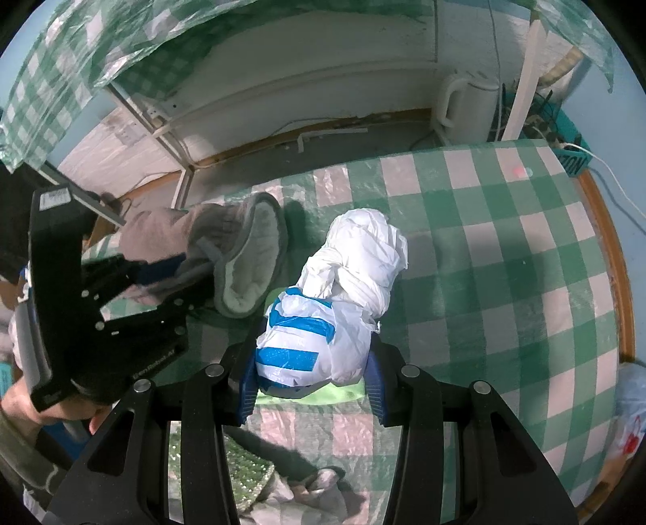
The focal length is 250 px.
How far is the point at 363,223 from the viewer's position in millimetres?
105

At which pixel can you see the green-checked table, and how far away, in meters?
(505, 242), 0.160 meters

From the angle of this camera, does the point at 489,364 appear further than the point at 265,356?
Yes

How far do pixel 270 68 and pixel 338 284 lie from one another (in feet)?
2.180

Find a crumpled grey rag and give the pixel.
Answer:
(323, 489)

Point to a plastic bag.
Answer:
(630, 420)

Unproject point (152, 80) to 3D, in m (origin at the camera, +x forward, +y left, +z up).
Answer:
(0.432, 0.433, 0.487)

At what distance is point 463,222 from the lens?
0.176 metres

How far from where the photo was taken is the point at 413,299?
0.174m

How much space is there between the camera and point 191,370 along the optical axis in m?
0.197

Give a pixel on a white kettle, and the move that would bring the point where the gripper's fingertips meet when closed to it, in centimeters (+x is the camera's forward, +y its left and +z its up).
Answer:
(468, 105), offset (30.7, -38.5, 42.2)

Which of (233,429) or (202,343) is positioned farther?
(202,343)

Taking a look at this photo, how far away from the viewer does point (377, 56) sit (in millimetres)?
460

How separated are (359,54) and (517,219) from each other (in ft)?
1.882

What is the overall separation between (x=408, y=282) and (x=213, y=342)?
17.2cm

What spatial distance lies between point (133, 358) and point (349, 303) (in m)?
0.121

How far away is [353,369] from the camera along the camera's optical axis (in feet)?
0.293

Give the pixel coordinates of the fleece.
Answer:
[242,267]

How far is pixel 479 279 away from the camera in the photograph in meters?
0.161

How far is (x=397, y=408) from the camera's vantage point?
0.206ft

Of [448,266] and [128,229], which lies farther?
[128,229]

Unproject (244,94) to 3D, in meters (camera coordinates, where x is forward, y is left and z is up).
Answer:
(0.578, 0.194, 0.476)
